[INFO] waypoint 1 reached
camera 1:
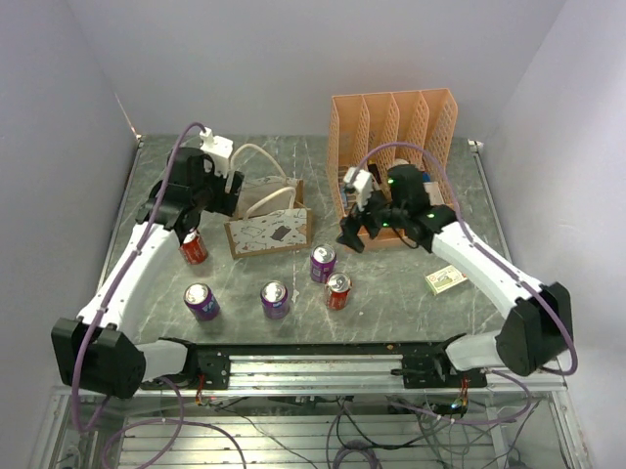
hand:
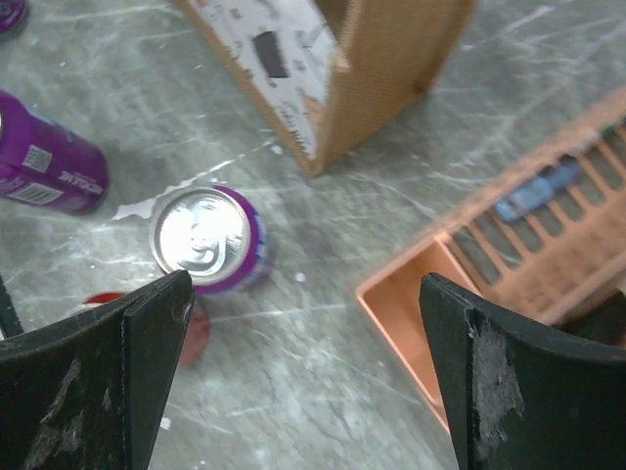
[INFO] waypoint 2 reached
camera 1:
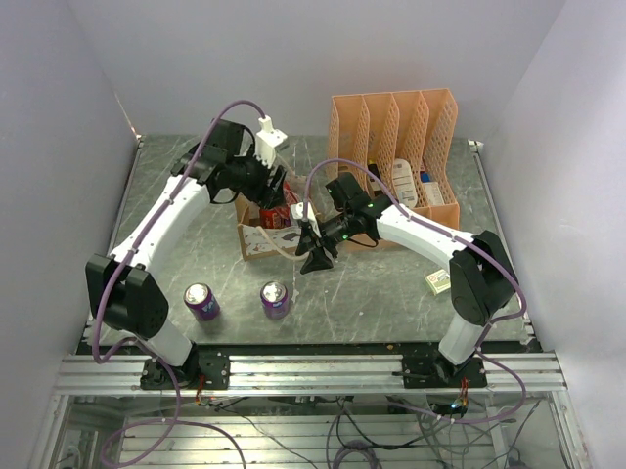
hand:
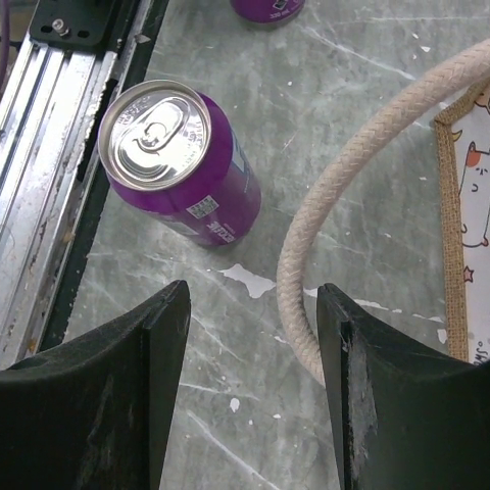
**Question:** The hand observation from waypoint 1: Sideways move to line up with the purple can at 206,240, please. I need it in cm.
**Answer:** left 6.0 centimetres

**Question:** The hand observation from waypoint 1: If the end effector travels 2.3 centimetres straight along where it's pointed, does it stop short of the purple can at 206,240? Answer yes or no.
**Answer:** yes

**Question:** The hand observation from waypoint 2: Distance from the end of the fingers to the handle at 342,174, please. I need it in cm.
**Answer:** 5.2 centimetres

